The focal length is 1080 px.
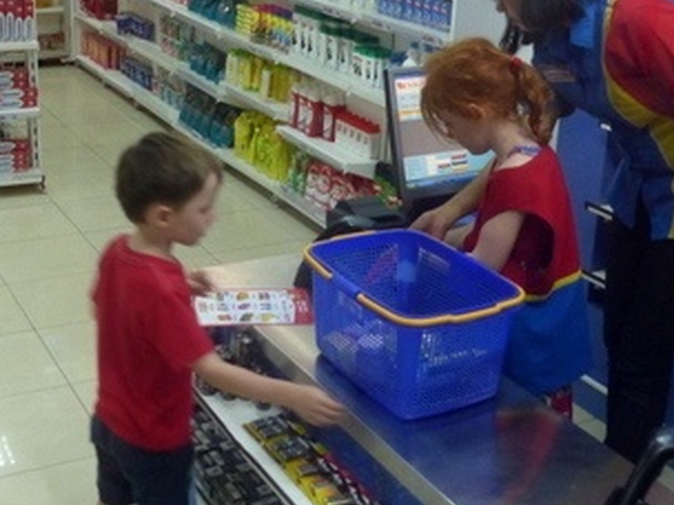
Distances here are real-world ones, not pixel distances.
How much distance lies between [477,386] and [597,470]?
0.31m

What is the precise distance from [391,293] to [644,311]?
91 cm

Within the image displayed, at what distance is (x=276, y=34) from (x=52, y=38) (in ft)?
16.5

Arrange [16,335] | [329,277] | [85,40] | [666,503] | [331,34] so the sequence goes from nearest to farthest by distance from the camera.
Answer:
1. [666,503]
2. [329,277]
3. [16,335]
4. [331,34]
5. [85,40]

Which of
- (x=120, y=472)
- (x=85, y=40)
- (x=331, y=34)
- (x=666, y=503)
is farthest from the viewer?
(x=85, y=40)

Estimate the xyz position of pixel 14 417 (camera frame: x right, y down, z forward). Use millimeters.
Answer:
(-1281, 652, 4310)

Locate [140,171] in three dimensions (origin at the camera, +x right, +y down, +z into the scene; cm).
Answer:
(-45, -19, 248)

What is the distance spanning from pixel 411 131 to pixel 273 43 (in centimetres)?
333

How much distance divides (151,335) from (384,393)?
545mm

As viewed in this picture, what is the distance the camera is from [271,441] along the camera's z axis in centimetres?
288

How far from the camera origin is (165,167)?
2467mm

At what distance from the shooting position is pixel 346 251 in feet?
9.00

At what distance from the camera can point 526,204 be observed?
2.57 m

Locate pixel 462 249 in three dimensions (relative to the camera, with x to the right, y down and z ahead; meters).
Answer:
(0.33, -0.01, 2.94)

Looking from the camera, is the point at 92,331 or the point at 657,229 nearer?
the point at 657,229

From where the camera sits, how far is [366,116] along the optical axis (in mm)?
6111

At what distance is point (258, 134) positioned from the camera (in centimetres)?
705

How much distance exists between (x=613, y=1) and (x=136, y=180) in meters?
1.37

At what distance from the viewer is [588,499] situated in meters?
2.18

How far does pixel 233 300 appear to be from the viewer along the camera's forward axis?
2689 mm

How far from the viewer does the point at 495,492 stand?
2.17 m

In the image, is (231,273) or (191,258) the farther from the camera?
(191,258)
